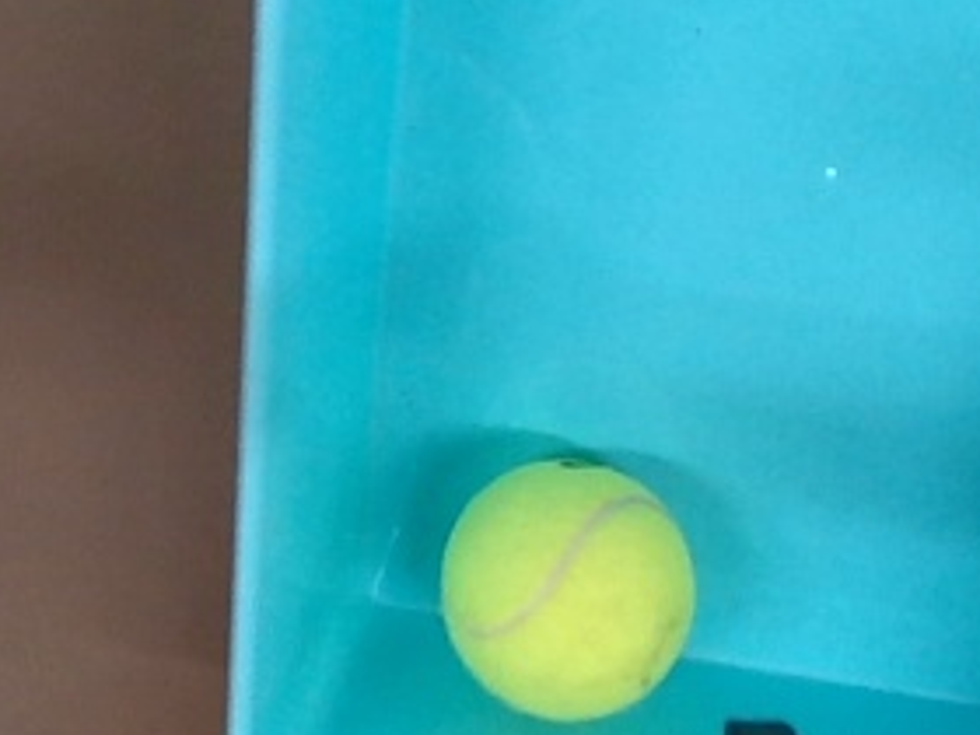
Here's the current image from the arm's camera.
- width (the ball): 63 millimeters
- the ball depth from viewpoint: 328 millimeters
